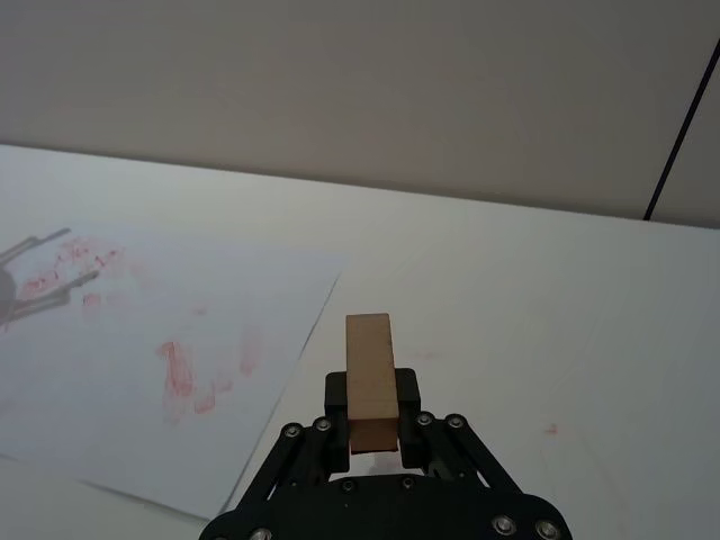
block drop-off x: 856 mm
Between the stamp @ <369, 374> and the surface at <501, 414>, how much farther out is the latter? In inches, please. Return JSON.
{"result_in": 3.8}

Tell me the distance between the camera and the surface at <147, 264>. In inches, please. Return JSON.
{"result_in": 14.6}

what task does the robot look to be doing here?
probably stamping or marking paper in red

How much distance separates the camera from the surface at <568, 227>? In inches, please. Return JSON.
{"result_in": 14.7}

Which is at a greater distance from the camera, the surface at <291, 270> or the surface at <491, 363>? Return JSON.
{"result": "surface at <291, 270>"}

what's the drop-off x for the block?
The block's drop-off x is 856 mm.

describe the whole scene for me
A black two-finger gripper is holding a tan wooden block above a white table. To the left is a sheet of white paper with smeared red marks and a grey shadow on it. Behind the table is a plain greyish wall with a dark line at the right.

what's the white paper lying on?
a white tabletop

